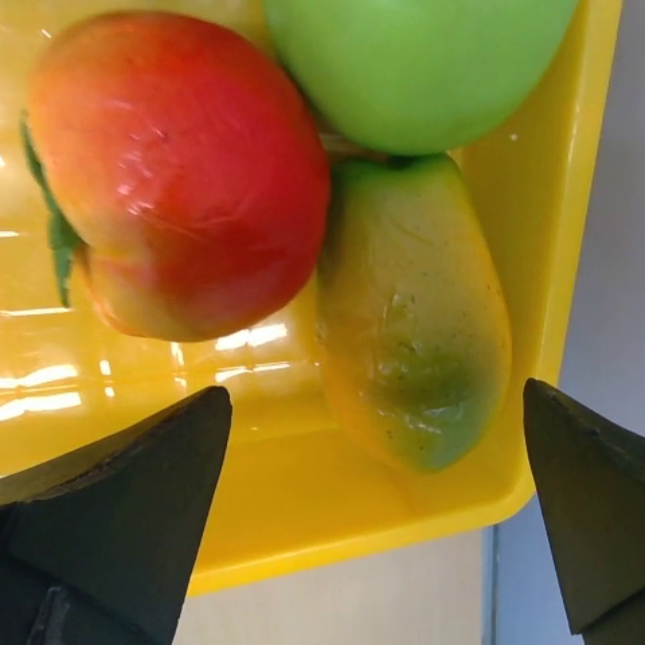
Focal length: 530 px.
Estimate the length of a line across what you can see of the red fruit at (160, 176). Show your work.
True size ≈ 6.3 cm
Endpoints: (66, 219), (307, 110)
Apparent size = √((307 - 66)² + (219 - 110)²) = 265 px
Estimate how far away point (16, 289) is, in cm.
16.9
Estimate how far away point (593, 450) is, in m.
0.097
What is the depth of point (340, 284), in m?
0.161
